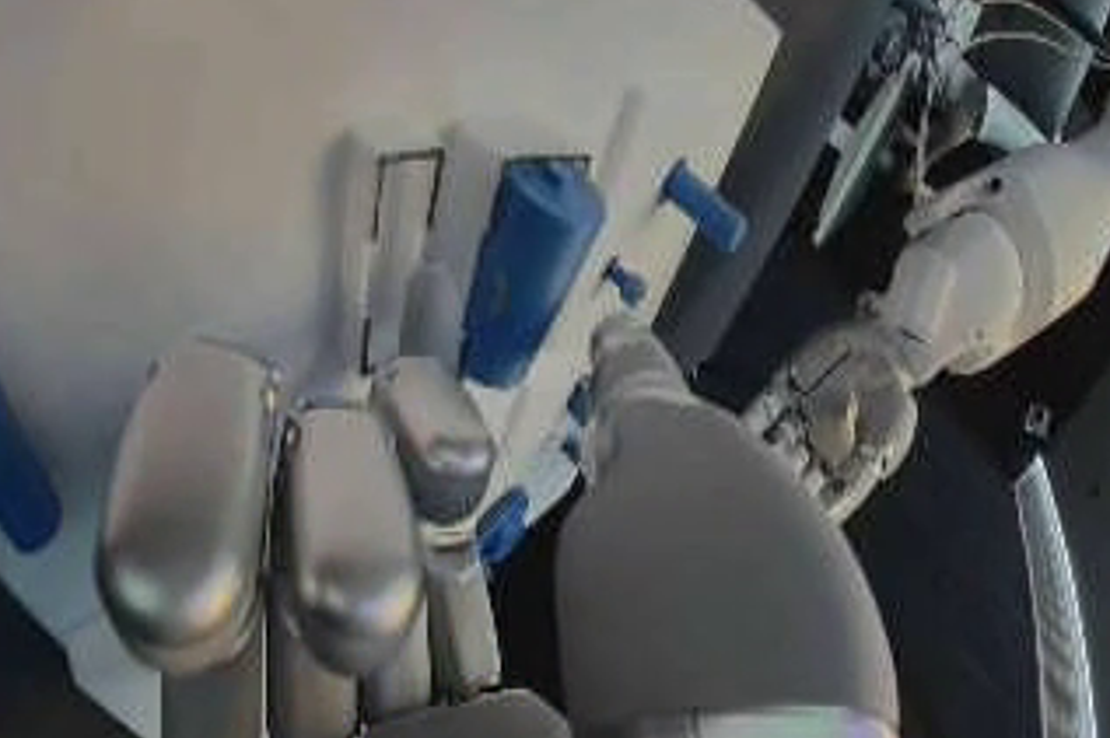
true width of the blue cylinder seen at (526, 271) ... 2.8 centimeters
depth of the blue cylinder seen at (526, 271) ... 13.1 centimeters
